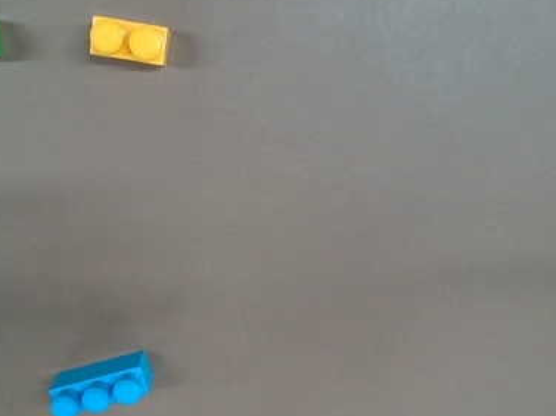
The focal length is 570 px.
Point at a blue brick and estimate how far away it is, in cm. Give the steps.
Location: (123, 378)
Endpoints: (51, 399), (153, 373)
Span in pixels = √((153 − 51)² + (399 − 373)²) = 105 px
Actual span ≈ 10.0 cm
Depth = focal length × actual span / span in pixels = 570 × 10.0 / 105 = 54.3 cm
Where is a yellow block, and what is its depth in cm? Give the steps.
Location: (123, 39)
Endpoints: (90, 34), (167, 47)
Span in pixels = √((167 − 90)² + (47 − 34)²) = 78 px
Actual span ≈ 6.3 cm
Depth = focal length × actual span / span in pixels = 570 × 6.3 / 78 = 46.0 cm
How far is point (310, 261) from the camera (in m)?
0.58
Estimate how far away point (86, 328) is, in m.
0.59
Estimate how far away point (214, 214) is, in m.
0.56
